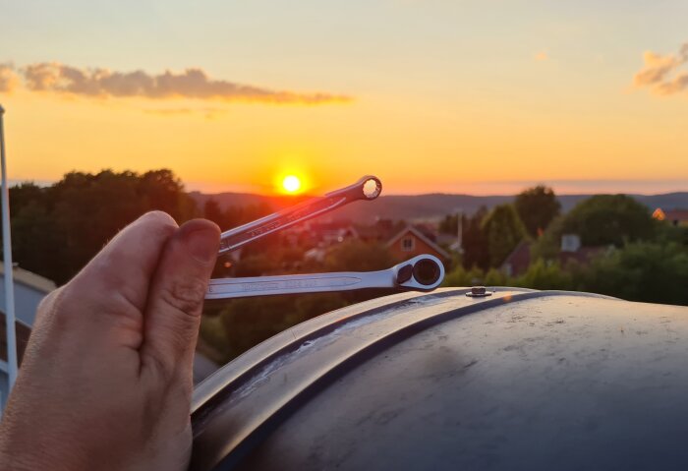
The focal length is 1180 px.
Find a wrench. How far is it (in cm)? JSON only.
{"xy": [325, 282], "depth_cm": 53.7}
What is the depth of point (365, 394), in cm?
51.0
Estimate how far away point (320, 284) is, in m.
0.54
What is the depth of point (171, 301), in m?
0.49
